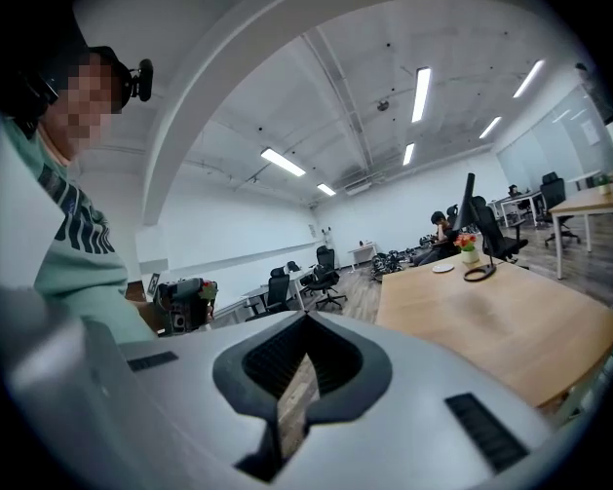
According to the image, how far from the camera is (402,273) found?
1.098 meters

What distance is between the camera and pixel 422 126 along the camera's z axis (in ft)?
9.785

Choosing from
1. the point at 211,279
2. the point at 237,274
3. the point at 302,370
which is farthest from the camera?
the point at 237,274

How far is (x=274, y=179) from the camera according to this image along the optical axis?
382.1cm

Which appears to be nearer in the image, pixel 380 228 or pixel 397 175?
pixel 397 175

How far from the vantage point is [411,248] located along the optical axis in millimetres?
4742

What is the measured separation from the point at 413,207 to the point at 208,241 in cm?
640.9

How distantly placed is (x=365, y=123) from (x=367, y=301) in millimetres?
3918

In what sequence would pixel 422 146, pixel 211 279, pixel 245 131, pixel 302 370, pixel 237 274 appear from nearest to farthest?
pixel 302 370 → pixel 245 131 → pixel 211 279 → pixel 237 274 → pixel 422 146

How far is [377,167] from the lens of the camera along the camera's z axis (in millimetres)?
4669

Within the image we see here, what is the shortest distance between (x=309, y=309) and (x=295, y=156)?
355.2 centimetres

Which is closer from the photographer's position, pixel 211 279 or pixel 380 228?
pixel 211 279

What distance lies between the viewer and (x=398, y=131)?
321.8 cm

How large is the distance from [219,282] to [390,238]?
5.668m

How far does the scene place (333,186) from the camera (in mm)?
5496

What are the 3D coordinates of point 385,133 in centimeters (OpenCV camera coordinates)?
(224.0, -314.4, 325.7)

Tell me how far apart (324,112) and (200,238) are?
3257 millimetres

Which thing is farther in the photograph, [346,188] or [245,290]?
[346,188]

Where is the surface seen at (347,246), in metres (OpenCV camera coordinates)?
(1.740, 0.086, 6.122)

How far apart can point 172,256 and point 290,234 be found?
10.996ft

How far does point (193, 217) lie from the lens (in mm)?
2261

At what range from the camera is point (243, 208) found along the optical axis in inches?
131.17

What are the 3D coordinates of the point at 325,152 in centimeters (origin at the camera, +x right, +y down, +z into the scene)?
(50.8, -242.2, 344.1)
